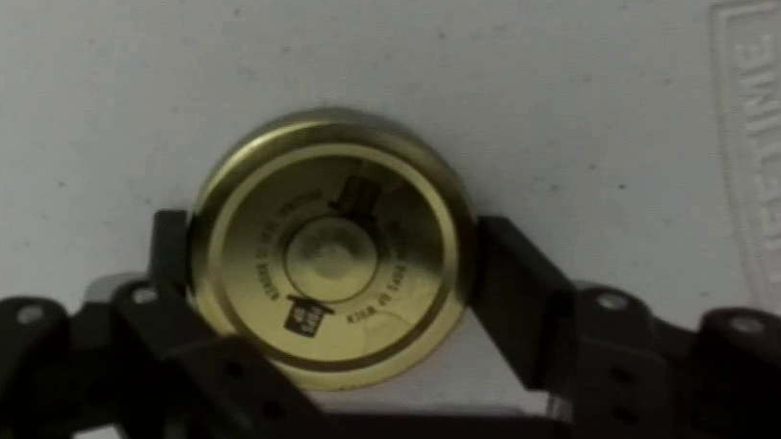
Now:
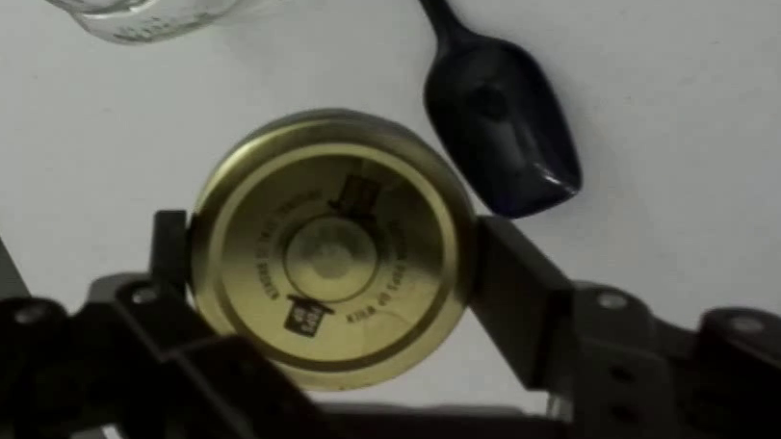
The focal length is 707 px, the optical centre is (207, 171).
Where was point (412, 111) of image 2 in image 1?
out of view
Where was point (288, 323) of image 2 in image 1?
moved
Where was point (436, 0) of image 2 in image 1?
out of view
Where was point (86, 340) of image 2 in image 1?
on the gripper
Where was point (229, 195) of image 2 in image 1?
moved
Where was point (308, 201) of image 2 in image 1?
moved
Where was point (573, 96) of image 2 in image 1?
out of view
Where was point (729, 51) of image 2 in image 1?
[69, 199]
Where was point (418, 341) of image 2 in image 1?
moved
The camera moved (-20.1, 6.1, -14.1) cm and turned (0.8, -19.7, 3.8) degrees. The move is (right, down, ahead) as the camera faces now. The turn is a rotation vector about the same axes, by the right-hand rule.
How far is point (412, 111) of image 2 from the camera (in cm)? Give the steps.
Match in image 1: out of view, so can't triangulate
Depth ≈ 36.2 cm
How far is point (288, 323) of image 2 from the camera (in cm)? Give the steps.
Match in image 1: it moved, so can't triangulate
Depth ≈ 15.7 cm
